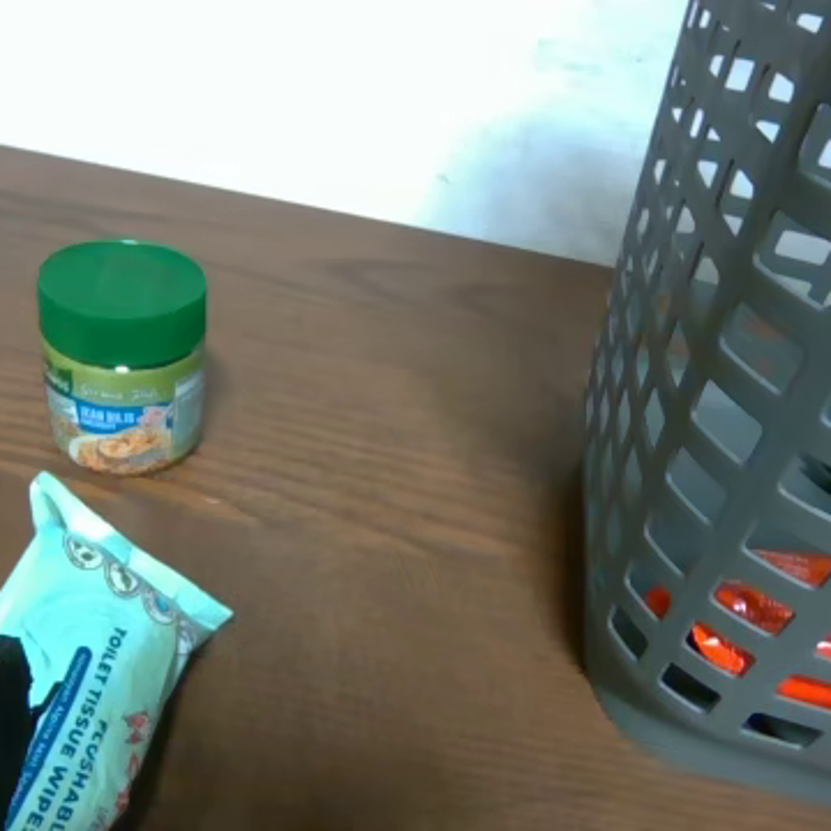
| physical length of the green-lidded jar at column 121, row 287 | 0.100 m |
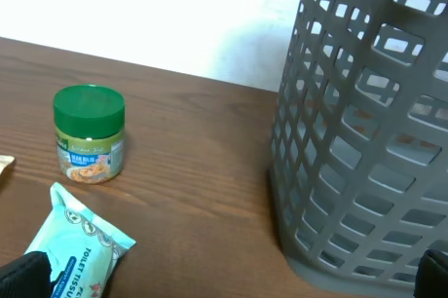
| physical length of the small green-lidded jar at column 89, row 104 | 0.099 m |
